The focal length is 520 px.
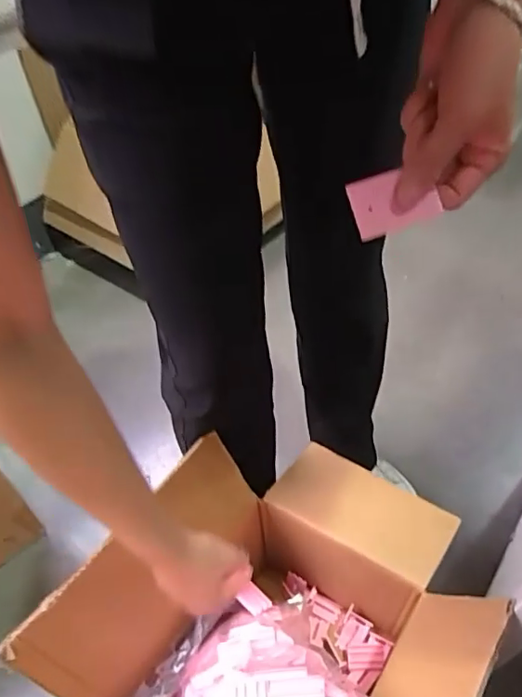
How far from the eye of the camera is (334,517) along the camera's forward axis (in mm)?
651

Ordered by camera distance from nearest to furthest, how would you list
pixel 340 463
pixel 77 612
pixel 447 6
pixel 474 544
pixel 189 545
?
pixel 447 6 < pixel 189 545 < pixel 77 612 < pixel 340 463 < pixel 474 544

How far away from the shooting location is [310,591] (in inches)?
29.44

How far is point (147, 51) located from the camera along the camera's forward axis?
444mm

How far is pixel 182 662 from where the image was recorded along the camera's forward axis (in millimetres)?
550

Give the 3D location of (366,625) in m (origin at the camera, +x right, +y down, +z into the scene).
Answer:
(0.161, 0.422, 0.703)

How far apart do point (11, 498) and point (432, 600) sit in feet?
2.218

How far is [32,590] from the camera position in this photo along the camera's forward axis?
0.837 metres

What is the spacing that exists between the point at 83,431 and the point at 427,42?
33.4 cm

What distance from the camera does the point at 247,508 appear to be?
2.177ft

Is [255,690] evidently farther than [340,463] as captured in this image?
No

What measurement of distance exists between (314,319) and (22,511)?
57.4cm

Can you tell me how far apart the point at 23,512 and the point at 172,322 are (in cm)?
52.9

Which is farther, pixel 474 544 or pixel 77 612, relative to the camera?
pixel 474 544

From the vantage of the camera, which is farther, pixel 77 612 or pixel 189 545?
pixel 77 612

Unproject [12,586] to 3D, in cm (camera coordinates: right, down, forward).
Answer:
(-39.8, 38.8, 81.6)

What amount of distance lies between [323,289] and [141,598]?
440mm

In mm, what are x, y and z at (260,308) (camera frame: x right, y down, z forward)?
(4, -35, 588)

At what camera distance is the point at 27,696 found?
68.4 centimetres

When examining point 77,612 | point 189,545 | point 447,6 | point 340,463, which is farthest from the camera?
point 340,463

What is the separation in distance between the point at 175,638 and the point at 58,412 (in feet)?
1.274

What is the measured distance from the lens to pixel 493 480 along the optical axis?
0.976 meters

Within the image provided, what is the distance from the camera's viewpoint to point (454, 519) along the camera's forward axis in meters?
0.647
